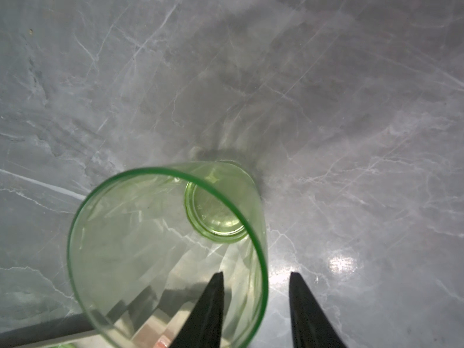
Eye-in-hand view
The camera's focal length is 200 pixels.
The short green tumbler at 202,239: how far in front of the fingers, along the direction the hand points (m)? 0.069 m
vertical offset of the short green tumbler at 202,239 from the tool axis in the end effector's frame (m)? Down by 0.042 m
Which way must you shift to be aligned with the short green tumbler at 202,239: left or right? Left
